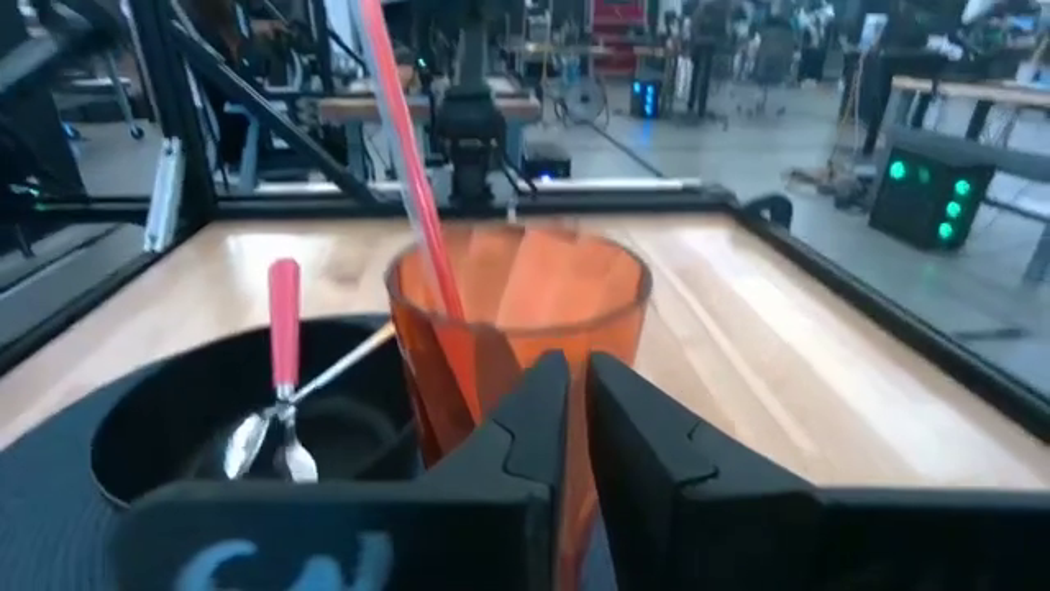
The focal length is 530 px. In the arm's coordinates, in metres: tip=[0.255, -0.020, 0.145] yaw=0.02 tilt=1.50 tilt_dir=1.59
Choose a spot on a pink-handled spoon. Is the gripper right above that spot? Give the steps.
Pink-handled spoon: at (283, 330)
Spot straight below the gripper: below the image
Gap right in the image ≈ -0.155 m
Gap up in the image ≈ 0.191 m
Image right, in the arm's axes = (cos(yaw), sin(yaw)) = (cos(0.02), sin(0.02)) = (1.000, 0.020)
Image up, in the arm's axes = (-sin(yaw), cos(yaw)) = (-0.020, 1.000)
Move = gap right * image right + gap up * image up = -0.155 * (1.000, 0.020) + 0.191 * (-0.020, 1.000) = (-0.159, 0.188) m
Goal = tip + move = (0.255, -0.020) + (-0.159, 0.188) = (0.096, 0.168) m
Length of the move = sqrt((-0.159)^2 + 0.188^2) = 0.246 m
Lined up (within 0.02 m)? 0.246 >= 0.02, so no
